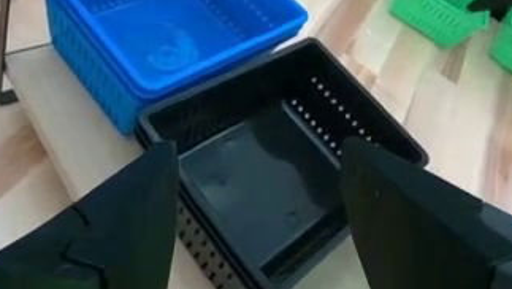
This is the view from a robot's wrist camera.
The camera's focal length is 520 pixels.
TCP to the black basket at column 279, row 172 along tool axis = 21.8 cm
the black basket at column 279, row 172 alignment move from the gripper's centerline = 3.7 cm right and 13.2 cm down
